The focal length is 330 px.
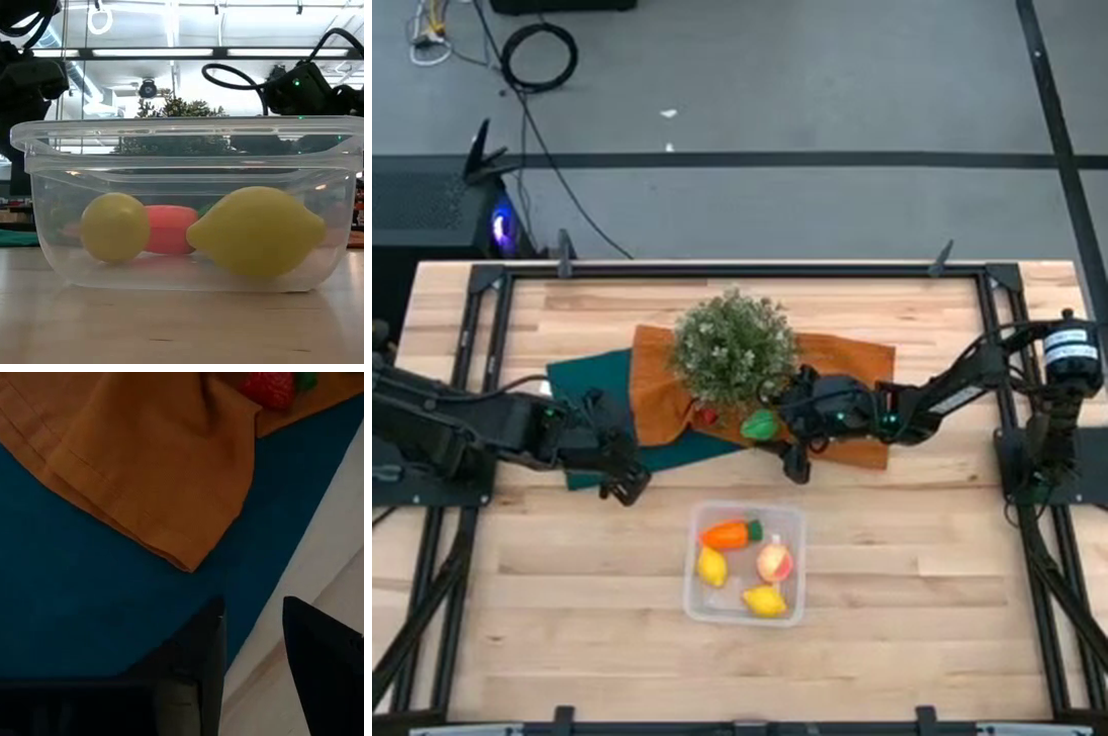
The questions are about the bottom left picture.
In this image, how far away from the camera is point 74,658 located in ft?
0.598

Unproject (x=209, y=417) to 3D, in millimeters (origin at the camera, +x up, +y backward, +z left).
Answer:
(82, -197, -17)

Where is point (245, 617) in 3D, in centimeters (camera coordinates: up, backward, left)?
(-3.7, -18.3, -3.7)

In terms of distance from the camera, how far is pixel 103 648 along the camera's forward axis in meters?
0.182

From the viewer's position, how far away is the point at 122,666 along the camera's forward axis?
0.181 metres

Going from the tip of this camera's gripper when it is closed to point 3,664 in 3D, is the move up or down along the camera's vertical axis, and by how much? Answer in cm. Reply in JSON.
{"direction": "down", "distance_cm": 3.8}

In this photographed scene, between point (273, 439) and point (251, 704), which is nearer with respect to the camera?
point (251, 704)

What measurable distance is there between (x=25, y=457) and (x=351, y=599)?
20.9 centimetres

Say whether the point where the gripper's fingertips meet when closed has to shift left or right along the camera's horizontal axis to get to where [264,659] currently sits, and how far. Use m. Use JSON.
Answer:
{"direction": "right", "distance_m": 0.022}

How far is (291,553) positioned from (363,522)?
53 millimetres

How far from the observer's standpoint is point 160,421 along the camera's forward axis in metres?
0.192

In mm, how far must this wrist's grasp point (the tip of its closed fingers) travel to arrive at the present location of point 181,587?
83

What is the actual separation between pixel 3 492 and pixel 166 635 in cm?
12.2

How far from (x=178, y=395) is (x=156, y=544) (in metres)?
0.087

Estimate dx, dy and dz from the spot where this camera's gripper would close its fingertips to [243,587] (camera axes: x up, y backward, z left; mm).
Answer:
(1, -79, -11)

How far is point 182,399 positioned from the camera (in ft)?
0.629

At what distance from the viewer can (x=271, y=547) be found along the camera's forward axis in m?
0.190

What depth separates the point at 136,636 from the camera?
0.183m

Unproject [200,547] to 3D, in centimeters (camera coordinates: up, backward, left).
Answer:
(0.4, -18.3, -1.1)

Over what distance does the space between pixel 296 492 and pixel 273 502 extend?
0.016m

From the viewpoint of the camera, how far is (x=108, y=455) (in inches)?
7.28

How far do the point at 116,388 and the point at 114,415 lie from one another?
0.014 metres

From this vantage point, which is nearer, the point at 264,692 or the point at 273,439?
the point at 264,692

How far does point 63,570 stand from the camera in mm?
190
